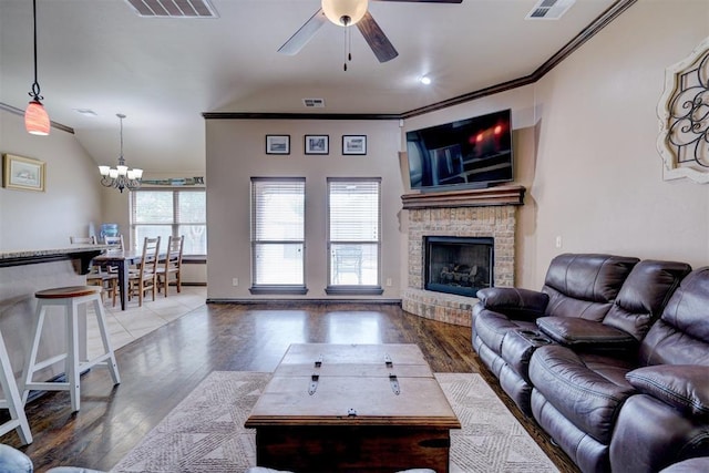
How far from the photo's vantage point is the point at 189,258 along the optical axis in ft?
23.4

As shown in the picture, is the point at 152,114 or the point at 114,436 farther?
the point at 152,114

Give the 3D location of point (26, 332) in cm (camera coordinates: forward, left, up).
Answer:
(236, 236, -69)

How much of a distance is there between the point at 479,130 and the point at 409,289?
7.89 feet

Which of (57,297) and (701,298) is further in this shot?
(57,297)

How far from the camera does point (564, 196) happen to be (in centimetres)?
341

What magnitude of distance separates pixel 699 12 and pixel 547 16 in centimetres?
105

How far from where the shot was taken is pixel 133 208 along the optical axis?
7266 millimetres

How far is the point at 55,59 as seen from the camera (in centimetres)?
368

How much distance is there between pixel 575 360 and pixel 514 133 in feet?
10.0

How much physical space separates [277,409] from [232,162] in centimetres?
462

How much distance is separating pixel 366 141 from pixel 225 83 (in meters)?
2.17

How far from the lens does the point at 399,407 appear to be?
1.51 metres

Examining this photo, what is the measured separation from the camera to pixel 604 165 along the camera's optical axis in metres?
2.87

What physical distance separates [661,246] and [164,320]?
535 cm

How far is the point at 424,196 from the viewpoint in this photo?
471 centimetres

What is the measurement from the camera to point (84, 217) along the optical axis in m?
6.70

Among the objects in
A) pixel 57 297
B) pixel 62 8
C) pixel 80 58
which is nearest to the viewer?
pixel 57 297

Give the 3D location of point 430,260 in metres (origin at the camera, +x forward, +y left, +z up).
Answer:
(4.91, -1.13, -0.36)

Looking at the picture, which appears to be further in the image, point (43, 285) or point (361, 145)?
point (361, 145)

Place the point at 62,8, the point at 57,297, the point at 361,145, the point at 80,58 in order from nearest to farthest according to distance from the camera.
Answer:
the point at 57,297 → the point at 62,8 → the point at 80,58 → the point at 361,145

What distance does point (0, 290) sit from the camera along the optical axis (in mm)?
2227

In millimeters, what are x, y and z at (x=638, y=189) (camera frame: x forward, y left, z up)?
(2529, -2184, 358)
